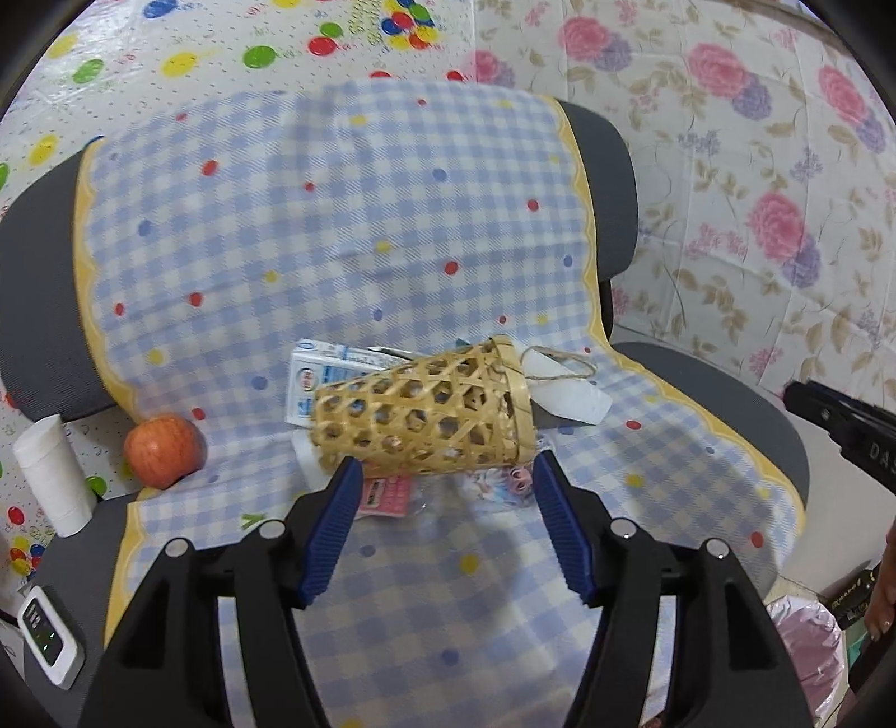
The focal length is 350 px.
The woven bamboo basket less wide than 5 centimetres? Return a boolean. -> False
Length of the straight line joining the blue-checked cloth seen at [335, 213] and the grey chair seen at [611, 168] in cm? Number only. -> 37.5
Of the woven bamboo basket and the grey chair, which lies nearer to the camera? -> woven bamboo basket
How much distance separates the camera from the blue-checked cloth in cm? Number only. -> 27.6
